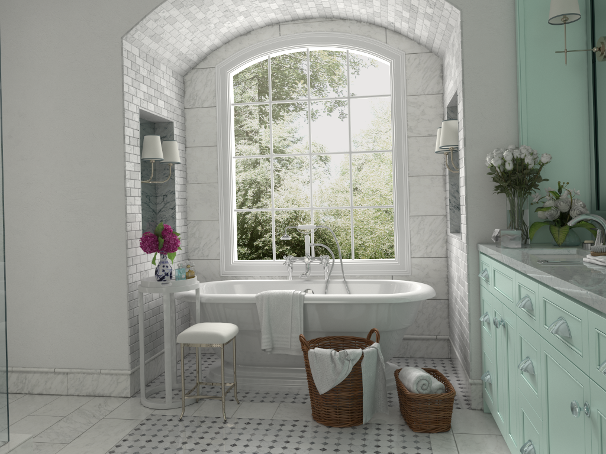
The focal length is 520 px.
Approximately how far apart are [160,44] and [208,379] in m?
2.82

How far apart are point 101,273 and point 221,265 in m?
1.33

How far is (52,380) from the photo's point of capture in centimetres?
410

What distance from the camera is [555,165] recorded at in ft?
11.3

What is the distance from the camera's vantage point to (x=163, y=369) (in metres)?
4.59

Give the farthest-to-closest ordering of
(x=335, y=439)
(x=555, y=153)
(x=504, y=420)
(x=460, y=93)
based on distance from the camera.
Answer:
(x=460, y=93) → (x=555, y=153) → (x=335, y=439) → (x=504, y=420)

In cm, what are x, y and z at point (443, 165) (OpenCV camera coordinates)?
(129, -36, 480)

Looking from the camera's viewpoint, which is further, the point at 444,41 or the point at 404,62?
the point at 404,62

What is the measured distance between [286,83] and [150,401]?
7.51 meters

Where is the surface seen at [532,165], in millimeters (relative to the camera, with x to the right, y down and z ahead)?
(1409, -244, 3214)

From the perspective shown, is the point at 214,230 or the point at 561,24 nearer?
the point at 561,24

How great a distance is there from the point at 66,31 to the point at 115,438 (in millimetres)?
3003

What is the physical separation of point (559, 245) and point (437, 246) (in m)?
1.80

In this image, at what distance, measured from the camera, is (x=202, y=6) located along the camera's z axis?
4272 millimetres

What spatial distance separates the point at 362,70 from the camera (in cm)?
999

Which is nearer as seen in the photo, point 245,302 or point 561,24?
point 561,24

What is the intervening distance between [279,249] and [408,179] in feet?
18.7

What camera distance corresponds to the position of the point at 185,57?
491 cm

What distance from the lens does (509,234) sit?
315 centimetres

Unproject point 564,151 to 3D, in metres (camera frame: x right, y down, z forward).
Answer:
(1.72, -0.35, 3.44)

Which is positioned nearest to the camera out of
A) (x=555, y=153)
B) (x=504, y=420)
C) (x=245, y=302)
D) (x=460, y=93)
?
(x=504, y=420)

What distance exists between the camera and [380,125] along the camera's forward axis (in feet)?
32.6

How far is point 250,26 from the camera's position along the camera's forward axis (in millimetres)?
4965
